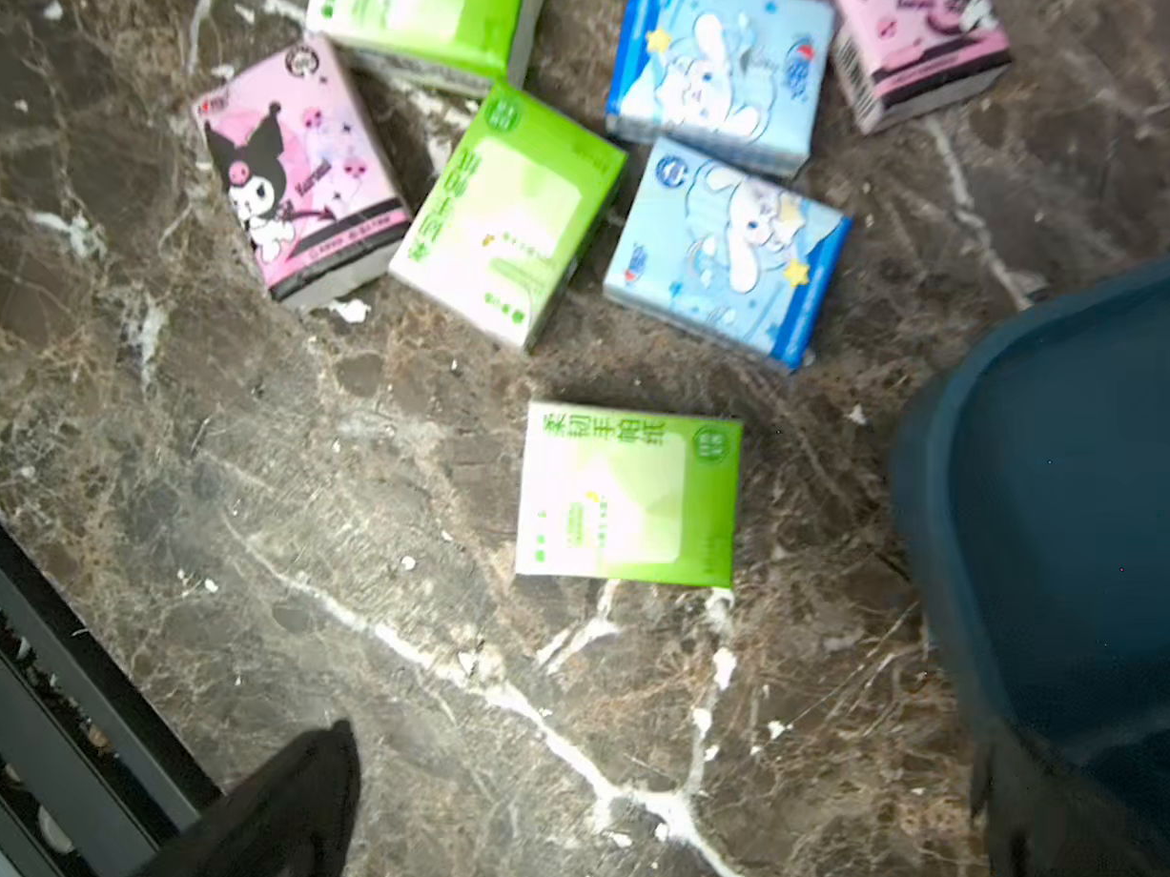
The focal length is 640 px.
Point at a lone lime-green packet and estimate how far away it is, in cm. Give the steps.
Location: (629, 494)
Edges: (519, 487), (736, 502)
Span in pixels = √((736 - 519)² + (502 - 487)²) = 218 px
Real span ≈ 7.2 cm
Depth = focal length · real span / span in pixels = 640 · 7.2 / 218 = 21.1 cm
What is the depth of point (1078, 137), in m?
0.254
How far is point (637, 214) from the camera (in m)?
0.219
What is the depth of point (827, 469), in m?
0.243
